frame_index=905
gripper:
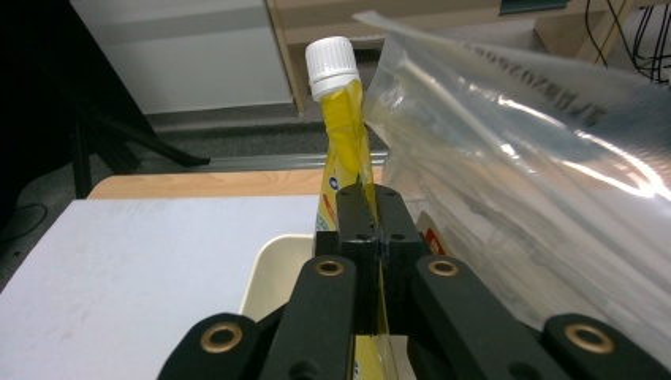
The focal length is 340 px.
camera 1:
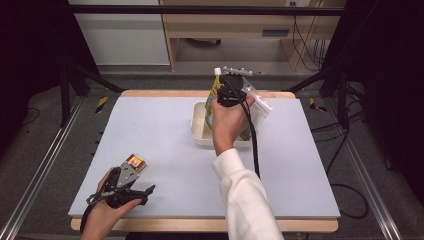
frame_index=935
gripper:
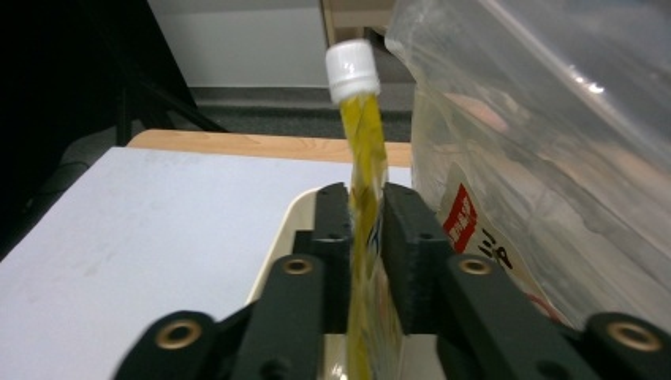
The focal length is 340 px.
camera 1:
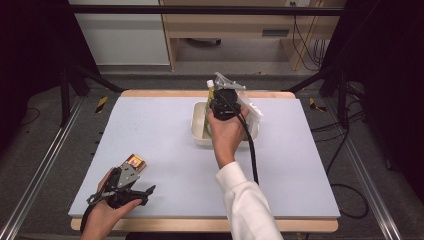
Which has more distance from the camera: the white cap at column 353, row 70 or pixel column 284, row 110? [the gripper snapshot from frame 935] Pixel column 284, row 110 is further.
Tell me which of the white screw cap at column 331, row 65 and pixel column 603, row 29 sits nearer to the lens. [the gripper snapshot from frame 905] That would be the white screw cap at column 331, row 65.
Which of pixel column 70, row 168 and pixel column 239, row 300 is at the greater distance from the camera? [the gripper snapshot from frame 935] Probably pixel column 70, row 168.
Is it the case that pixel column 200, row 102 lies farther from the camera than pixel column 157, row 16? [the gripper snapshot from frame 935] yes
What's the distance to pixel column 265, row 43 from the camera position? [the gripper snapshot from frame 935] The depth is 138.0 cm.
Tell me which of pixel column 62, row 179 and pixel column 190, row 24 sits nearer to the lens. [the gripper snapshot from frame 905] It's pixel column 190, row 24.
